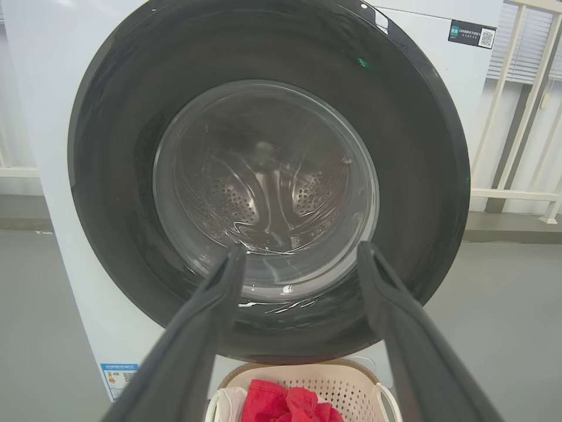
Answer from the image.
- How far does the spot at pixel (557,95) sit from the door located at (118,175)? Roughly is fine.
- roughly 1785 mm
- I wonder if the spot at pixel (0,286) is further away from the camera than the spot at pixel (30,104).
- yes
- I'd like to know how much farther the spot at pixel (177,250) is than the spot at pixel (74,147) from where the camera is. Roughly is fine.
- roughly 103 mm
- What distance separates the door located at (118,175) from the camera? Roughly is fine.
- roughly 390 mm
